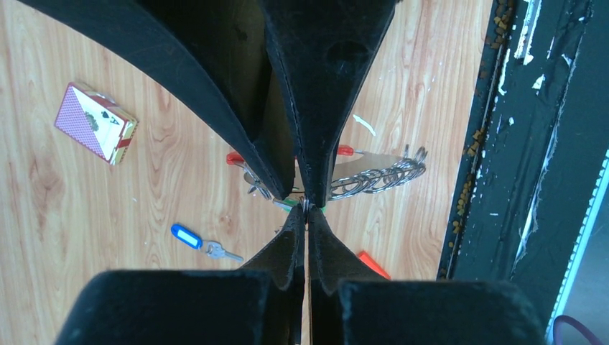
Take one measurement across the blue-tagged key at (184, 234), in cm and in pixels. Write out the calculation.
Physical span ~ 4.8 cm
Edges: (172, 227), (201, 245)
Apparent span = sqrt((201 - 172)**2 + (245 - 227)**2) = 34 px
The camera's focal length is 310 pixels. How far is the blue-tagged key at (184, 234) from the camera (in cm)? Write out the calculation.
Depth = focal length * physical span / apparent span = 310 * 4.8 / 34 = 43.8 cm
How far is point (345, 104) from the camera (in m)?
0.071
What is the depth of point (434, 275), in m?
0.382
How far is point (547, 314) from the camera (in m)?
0.366
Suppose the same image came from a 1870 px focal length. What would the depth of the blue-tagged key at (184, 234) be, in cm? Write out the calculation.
Depth = focal length * physical span / apparent span = 1870 * 4.8 / 34 = 264.0 cm
